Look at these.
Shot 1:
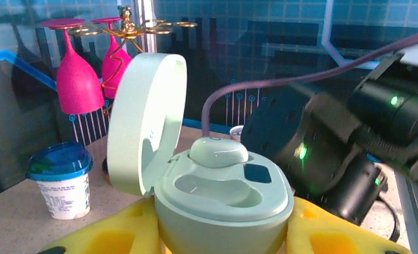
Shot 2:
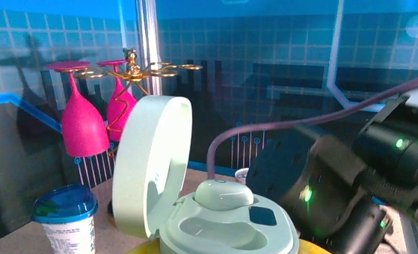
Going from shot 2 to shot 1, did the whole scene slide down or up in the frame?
Up.

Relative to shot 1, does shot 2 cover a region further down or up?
Up.

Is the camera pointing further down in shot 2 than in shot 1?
No.

